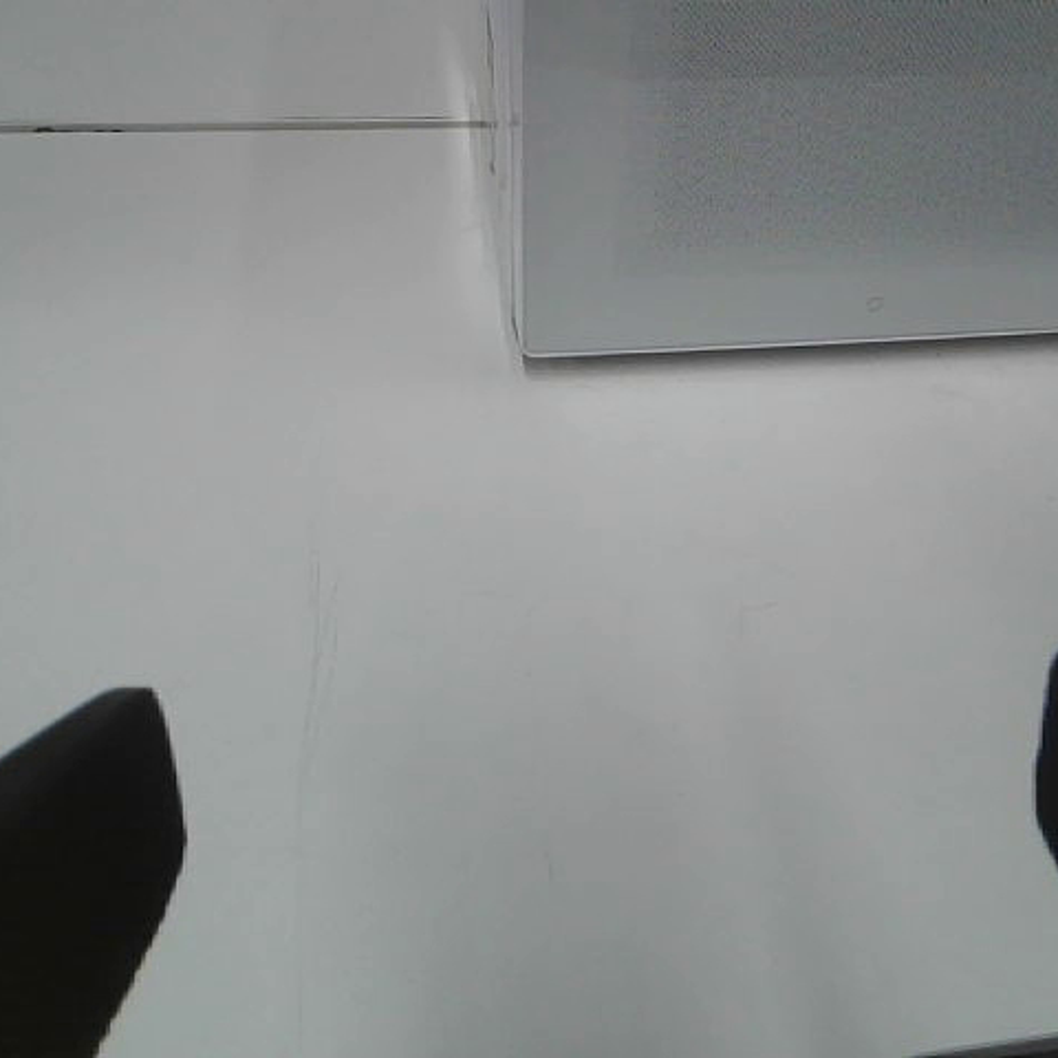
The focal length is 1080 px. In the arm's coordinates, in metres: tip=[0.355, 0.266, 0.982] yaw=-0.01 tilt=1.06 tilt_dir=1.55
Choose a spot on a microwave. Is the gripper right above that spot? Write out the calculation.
Microwave: pixel (735, 175)
Spot straight below the gripper: below the picture
Gap right in the picture ≈ 0.059 m
Gap up in the picture ≈ 0.347 m
Picture right, in the arm's axes = (cos(yaw), sin(yaw)) = (cos(-0.01), sin(-0.01)) = (1.000, -0.010)
Picture up, in the arm's axes = (-sin(yaw), cos(yaw)) = (0.010, 1.000)
Move = gap right * picture right + gap up * picture up = 0.059 * (1.000, -0.010) + 0.347 * (0.010, 1.000) = (0.062, 0.346) m
Goal = tip + move = (0.355, 0.266) + (0.062, 0.346) = (0.417, 0.612) m
Distance to move = sqrt(0.062^2 + 0.346^2) = 0.352 m
Lined up (within 0.02 m)? 0.352 >= 0.02, so no
